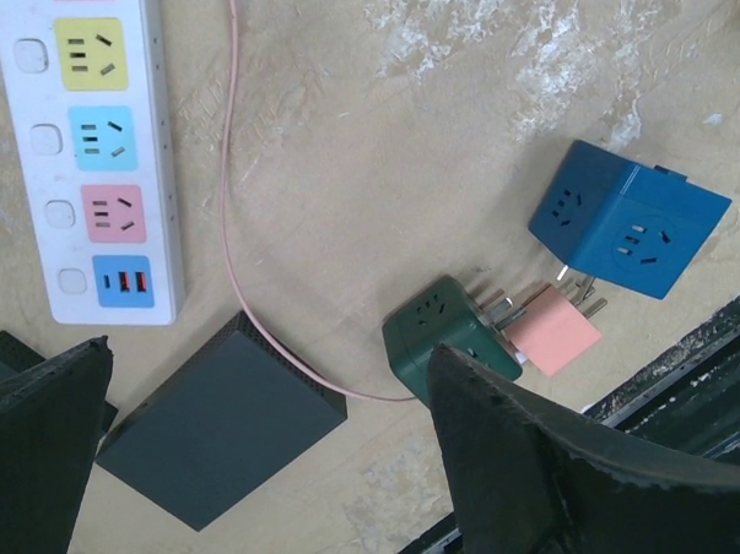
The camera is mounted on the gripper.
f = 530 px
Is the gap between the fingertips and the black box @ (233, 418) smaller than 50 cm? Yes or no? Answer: yes
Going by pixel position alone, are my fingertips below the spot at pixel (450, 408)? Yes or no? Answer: no
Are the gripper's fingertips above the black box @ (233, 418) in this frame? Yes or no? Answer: yes
